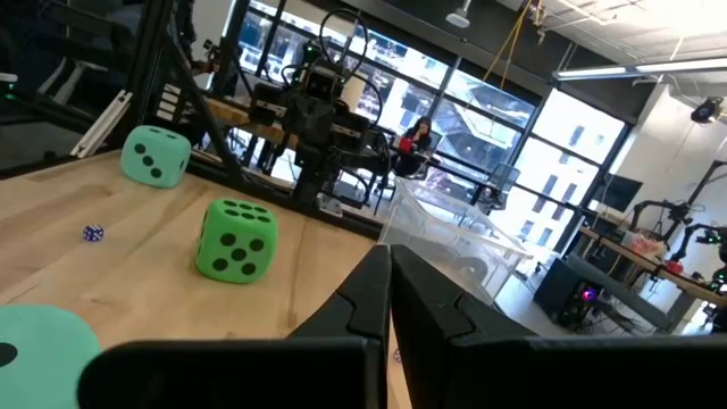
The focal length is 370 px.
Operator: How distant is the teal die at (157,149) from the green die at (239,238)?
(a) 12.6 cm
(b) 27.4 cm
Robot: b
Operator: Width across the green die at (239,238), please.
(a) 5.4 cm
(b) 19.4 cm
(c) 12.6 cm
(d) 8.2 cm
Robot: d
